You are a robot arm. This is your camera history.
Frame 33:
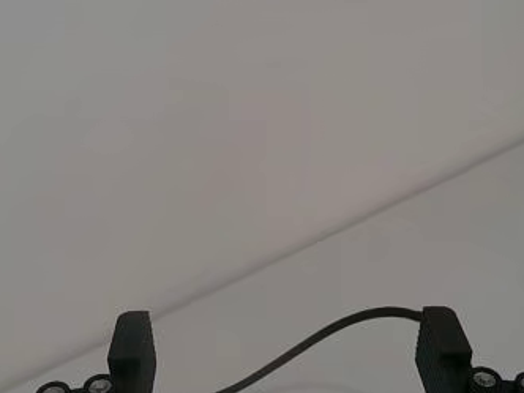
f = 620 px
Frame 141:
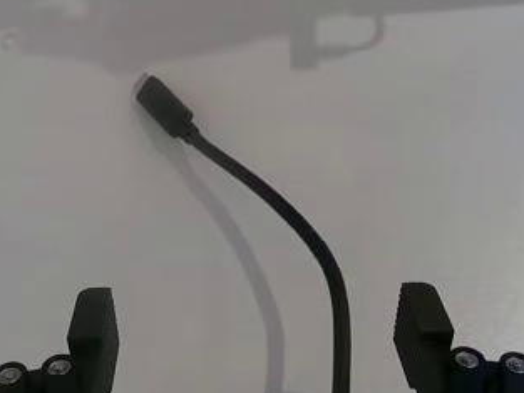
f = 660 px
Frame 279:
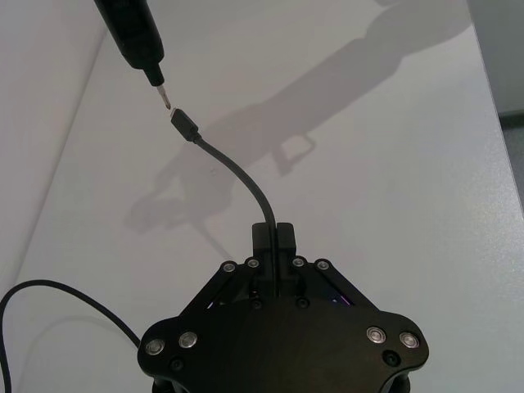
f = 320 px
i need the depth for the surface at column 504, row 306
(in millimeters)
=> around 216 millimeters
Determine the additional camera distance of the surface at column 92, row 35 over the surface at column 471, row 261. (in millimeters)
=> around 394 millimeters
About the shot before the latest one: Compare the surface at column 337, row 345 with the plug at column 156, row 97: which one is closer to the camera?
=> the surface at column 337, row 345
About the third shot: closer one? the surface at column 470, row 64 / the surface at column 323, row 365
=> the surface at column 323, row 365
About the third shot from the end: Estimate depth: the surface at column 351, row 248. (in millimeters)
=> around 500 millimeters
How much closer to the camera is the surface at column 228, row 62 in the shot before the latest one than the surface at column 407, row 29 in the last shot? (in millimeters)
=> 54 millimeters
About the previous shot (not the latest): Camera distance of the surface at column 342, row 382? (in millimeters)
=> around 243 millimeters
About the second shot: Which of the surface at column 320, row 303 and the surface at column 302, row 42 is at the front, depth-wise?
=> the surface at column 320, row 303
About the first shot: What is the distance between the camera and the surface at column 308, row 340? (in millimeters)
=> around 402 millimeters
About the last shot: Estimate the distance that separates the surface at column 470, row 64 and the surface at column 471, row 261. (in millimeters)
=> around 215 millimeters
